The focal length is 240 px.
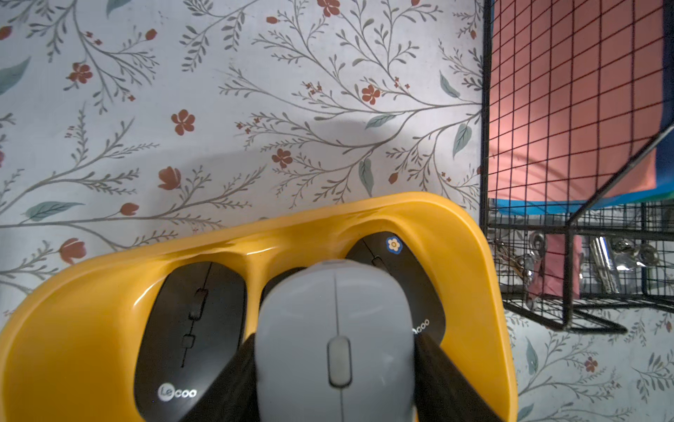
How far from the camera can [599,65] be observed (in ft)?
0.439

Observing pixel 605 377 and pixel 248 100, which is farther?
pixel 605 377

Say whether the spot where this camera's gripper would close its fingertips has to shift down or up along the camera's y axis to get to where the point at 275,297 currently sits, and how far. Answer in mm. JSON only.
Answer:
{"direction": "up", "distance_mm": 26}

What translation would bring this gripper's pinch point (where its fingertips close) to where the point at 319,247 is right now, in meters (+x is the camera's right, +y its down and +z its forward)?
(-0.013, -0.025, 0.083)

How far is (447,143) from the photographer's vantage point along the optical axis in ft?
0.689

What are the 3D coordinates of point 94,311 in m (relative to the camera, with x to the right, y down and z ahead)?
(-0.134, 0.052, 0.131)

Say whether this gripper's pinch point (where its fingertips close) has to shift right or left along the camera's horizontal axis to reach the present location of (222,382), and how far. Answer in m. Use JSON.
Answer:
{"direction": "left", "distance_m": 0.029}

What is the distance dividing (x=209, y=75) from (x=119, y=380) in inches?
7.86

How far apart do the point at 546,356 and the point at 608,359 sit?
7.3cm

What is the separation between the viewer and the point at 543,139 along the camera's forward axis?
16.6 centimetres

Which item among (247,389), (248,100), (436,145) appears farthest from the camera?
(436,145)

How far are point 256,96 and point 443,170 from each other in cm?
16.6

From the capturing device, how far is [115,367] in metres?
0.145

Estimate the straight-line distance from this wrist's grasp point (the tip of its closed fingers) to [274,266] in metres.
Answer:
0.090

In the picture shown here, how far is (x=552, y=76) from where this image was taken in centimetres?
16.5

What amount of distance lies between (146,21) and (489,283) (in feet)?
0.935

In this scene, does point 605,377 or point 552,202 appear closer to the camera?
point 552,202

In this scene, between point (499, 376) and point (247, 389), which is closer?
point (247, 389)

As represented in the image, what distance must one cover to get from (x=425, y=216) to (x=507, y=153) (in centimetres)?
10.8

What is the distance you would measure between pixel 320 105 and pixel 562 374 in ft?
1.046

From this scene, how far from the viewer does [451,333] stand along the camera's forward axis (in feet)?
0.575

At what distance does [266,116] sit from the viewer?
184 millimetres

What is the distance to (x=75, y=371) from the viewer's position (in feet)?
0.406

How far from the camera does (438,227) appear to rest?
0.507 ft

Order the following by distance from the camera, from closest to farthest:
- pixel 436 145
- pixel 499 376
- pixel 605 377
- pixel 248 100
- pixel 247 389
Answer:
pixel 247 389, pixel 499 376, pixel 248 100, pixel 436 145, pixel 605 377

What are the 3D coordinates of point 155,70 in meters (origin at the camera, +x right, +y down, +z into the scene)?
(-0.131, -0.095, 0.171)

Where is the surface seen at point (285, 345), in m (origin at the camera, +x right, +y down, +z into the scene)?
(-0.014, 0.035, 0.066)
